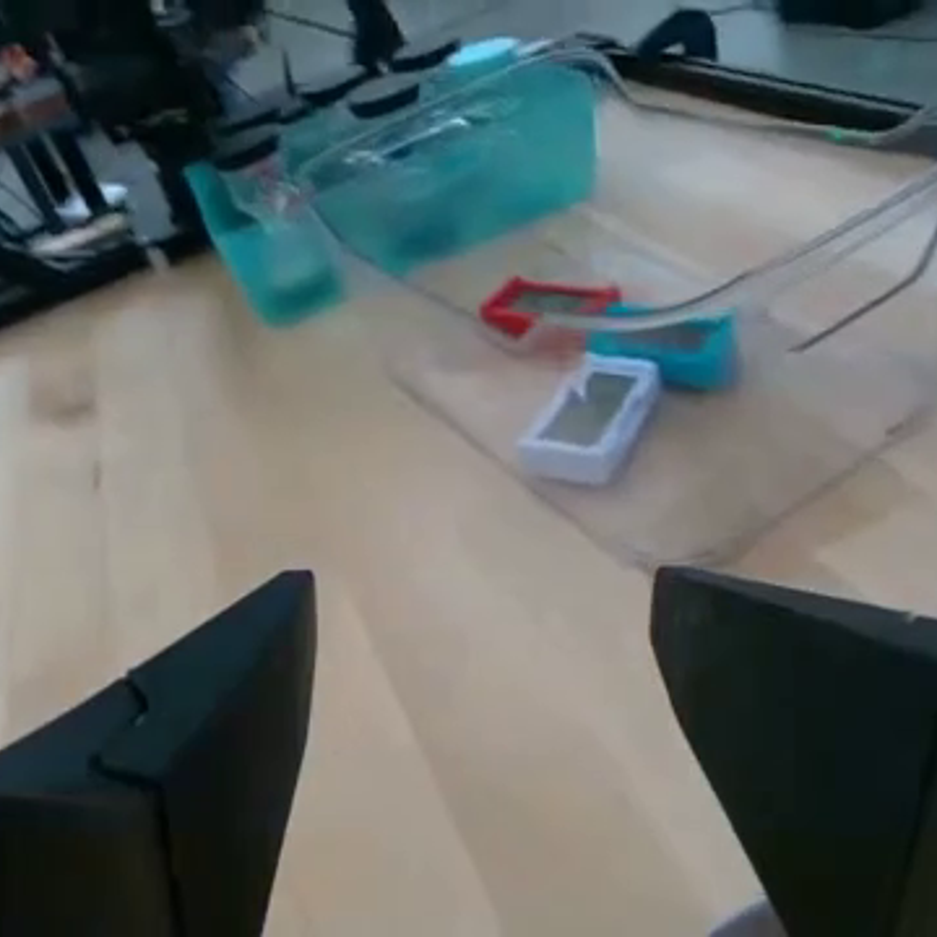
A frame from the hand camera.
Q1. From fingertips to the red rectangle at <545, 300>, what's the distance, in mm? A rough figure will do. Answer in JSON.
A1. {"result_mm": 335}

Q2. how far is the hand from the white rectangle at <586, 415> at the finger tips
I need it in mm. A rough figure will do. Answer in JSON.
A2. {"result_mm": 241}

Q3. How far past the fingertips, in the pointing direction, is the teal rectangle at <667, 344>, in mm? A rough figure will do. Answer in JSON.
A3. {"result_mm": 262}

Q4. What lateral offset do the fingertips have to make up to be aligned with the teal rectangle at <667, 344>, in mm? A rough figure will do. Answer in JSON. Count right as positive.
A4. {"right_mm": 96}

